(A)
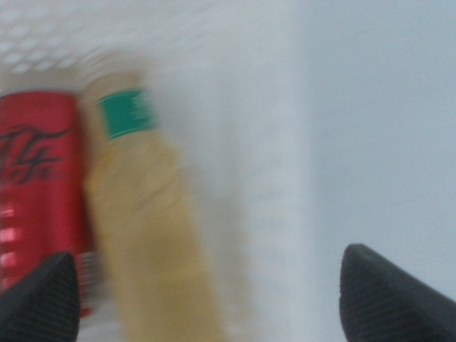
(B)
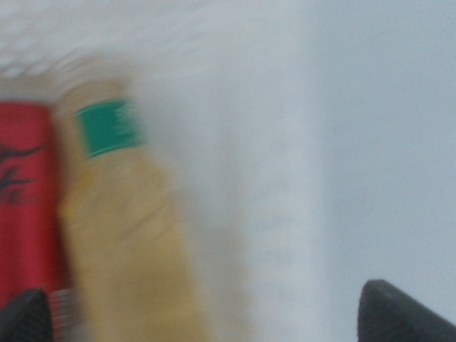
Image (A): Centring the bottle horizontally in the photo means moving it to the right.
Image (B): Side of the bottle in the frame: left.
